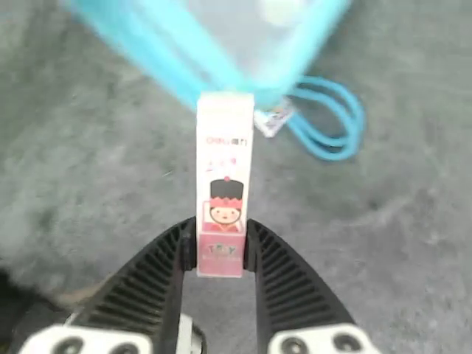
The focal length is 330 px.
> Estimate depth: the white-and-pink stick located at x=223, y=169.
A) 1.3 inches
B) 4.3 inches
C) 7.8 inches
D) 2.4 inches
B)
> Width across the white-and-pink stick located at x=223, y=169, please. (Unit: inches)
0.7 inches
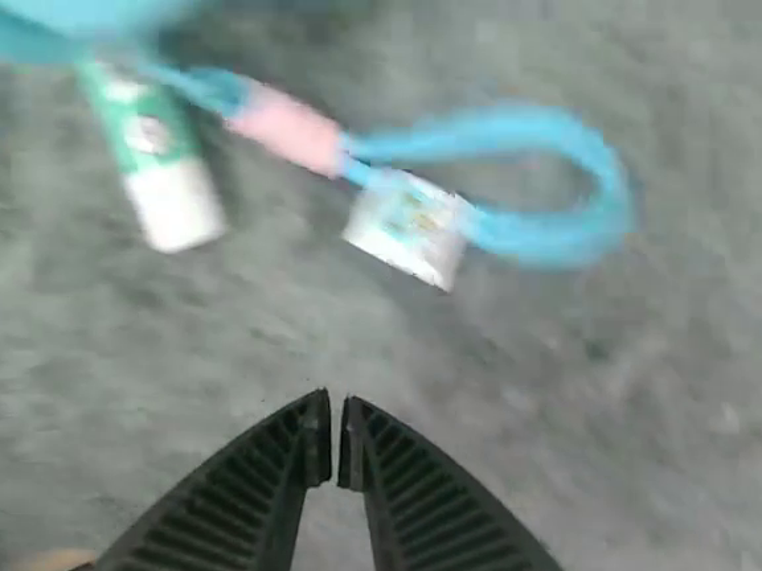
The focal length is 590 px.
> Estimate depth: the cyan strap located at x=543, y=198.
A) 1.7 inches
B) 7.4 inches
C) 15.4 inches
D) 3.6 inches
B)
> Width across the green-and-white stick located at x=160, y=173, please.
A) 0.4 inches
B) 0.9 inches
B)
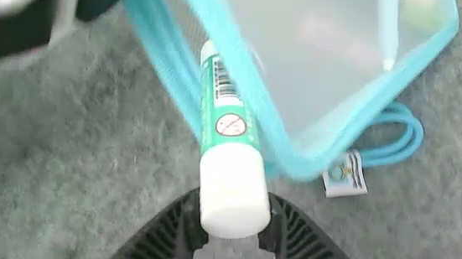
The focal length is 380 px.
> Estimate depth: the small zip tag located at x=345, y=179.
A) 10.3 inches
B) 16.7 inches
A)
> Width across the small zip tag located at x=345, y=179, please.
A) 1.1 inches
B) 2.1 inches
A)
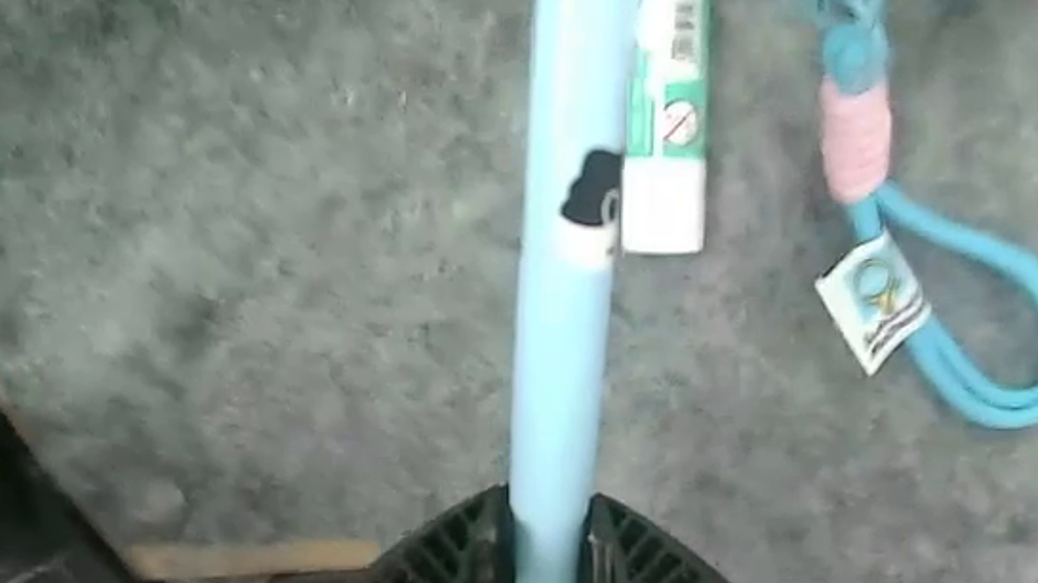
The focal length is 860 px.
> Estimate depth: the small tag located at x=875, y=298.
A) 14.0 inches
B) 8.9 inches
B)
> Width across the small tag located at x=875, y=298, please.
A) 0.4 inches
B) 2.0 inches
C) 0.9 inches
C)
